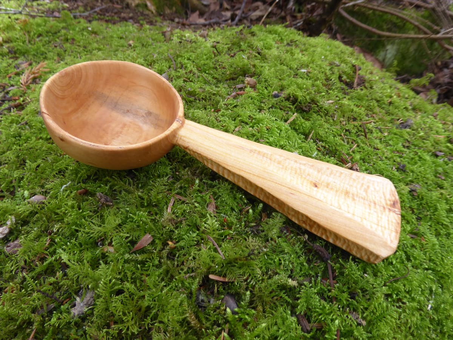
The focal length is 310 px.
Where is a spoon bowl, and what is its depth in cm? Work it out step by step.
Location: (111, 113)
Endpoints: (40, 101), (181, 124)
Apparent size = sqrt((181 - 40)^2 + (124 - 101)^2) = 143 px
Real size ≈ 7.1 cm
Depth = focal length * real size / apparent size = 310 * 7.1 / 143 = 15.4 cm
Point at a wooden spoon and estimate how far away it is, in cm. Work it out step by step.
Location: (271, 175)
Endpoints: (42, 88), (398, 229)
Apparent size = sqrt((398 - 42)^2 + (229 - 88)^2) = 383 px
Real size ≈ 15.9 cm
Depth = focal length * real size / apparent size = 310 * 15.9 / 383 = 12.9 cm
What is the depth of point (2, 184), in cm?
14.1
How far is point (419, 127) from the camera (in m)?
0.179
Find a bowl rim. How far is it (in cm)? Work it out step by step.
Location: (104, 147)
Endpoints: (40, 108), (183, 113)
Apparent size = sqrt((183 - 40)^2 + (113 - 108)^2) = 143 px
Real size ≈ 5.9 cm
Depth = focal length * real size / apparent size = 310 * 5.9 / 143 = 12.8 cm
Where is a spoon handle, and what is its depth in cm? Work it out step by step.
Location: (306, 190)
Endpoints: (177, 132), (398, 234)
Apparent size = sqrt((398 - 177)^2 + (234 - 132)^2) = 243 px
Real size ≈ 9.5 cm
Depth = focal length * real size / apparent size = 310 * 9.5 / 243 = 12.1 cm
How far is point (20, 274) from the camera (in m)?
0.117
